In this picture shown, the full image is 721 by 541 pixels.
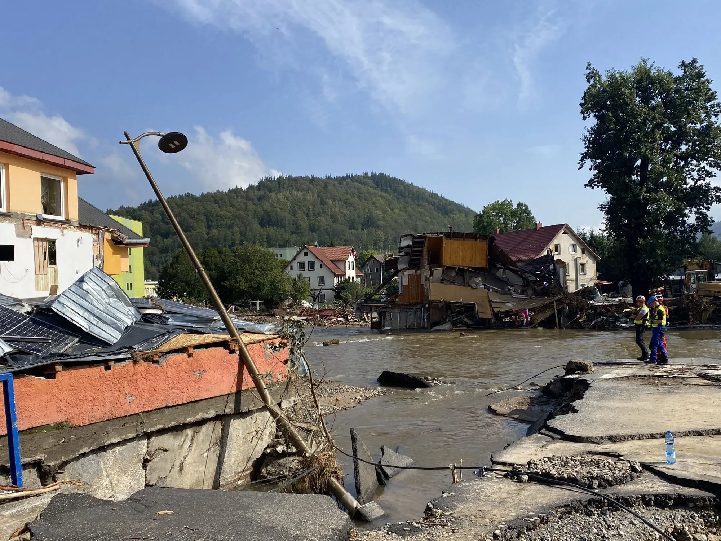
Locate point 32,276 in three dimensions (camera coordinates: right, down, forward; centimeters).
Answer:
(-815, 15, 1355)

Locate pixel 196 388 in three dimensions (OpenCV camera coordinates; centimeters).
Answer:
(-194, 140, 646)

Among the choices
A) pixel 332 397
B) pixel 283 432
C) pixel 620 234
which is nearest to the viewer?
pixel 283 432

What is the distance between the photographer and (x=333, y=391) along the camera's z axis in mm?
14695

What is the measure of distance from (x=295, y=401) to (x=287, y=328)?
120cm

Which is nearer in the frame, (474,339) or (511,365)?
(511,365)

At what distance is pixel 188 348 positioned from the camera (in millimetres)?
6406

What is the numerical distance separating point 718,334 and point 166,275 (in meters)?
45.7

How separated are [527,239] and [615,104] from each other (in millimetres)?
18445

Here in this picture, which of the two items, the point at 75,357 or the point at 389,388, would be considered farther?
the point at 389,388

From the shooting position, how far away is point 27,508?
413cm

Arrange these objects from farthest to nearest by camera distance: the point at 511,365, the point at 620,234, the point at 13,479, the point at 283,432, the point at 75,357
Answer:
the point at 620,234 > the point at 511,365 > the point at 283,432 > the point at 75,357 > the point at 13,479

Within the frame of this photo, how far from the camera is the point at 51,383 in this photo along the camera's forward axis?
17.0ft

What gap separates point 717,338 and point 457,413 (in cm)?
1988

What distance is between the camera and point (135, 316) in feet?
24.2

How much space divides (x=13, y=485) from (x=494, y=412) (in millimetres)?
8735

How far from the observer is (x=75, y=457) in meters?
5.39

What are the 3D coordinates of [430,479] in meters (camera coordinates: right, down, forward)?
(0.94, 2.81, 7.32)

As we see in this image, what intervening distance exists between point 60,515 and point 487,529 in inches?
130

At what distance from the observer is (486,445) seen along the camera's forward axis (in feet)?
28.9

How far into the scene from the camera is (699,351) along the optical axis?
66.7 ft

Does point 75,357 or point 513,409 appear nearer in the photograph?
point 75,357

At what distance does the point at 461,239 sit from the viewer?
3816cm
